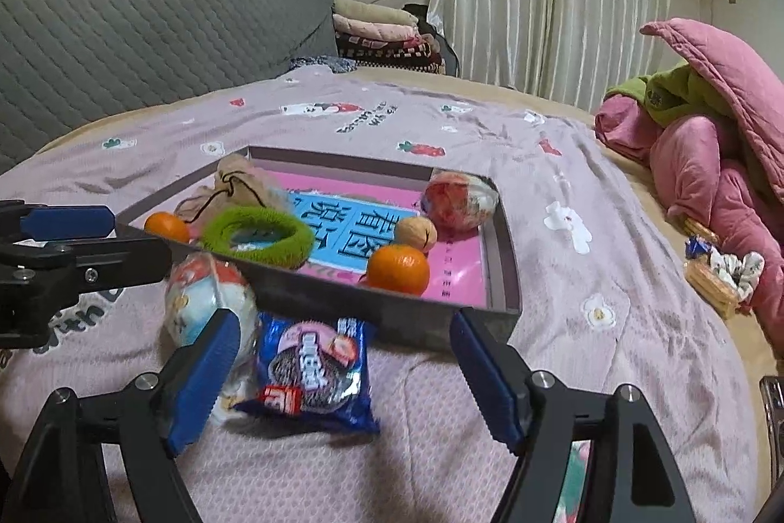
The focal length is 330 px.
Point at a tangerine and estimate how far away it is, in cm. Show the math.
Location: (397, 269)
Opposite edges: (367, 261), (430, 274)
Size in pixels = √((430 - 367)² + (274 - 261)²) = 64 px
Real size ≈ 3.8 cm
Distance from the camera = focal length · real size / size in pixels = 330 · 3.8 / 64 = 19.6 cm
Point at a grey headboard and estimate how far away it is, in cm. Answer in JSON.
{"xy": [93, 26], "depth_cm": 53.3}
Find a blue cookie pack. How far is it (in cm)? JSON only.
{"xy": [310, 366], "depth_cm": 14.5}
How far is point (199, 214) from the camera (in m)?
0.25
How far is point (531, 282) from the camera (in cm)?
22.7
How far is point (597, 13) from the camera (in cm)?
169.1
